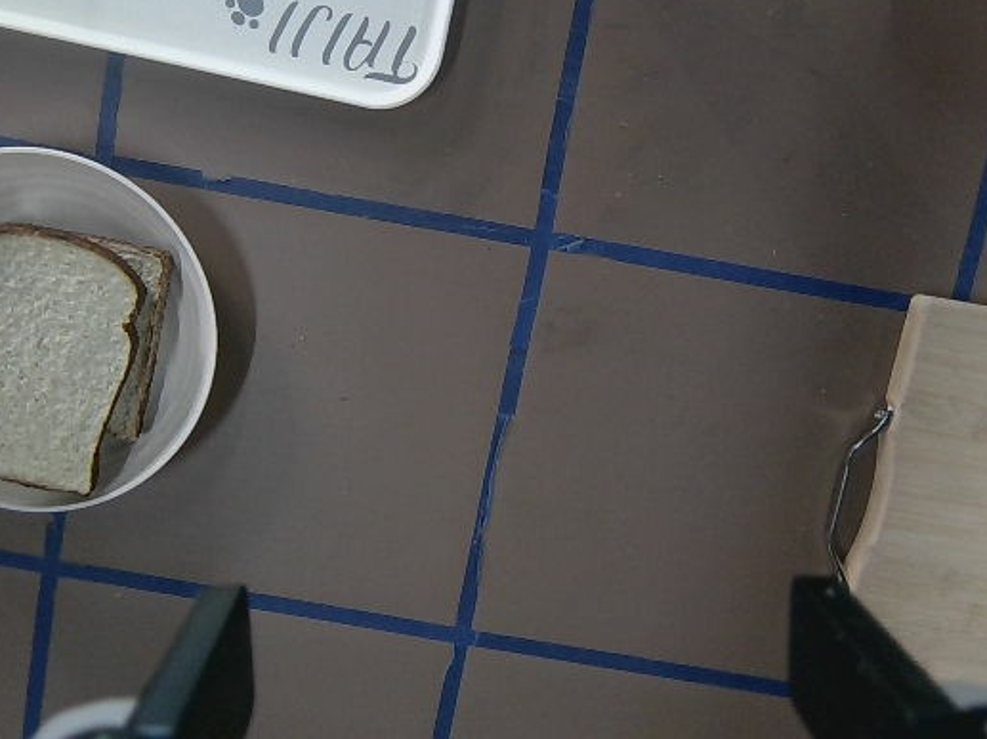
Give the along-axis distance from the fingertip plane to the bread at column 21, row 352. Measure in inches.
11.9 in.
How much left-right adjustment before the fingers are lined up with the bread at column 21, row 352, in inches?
9.3 in to the left.
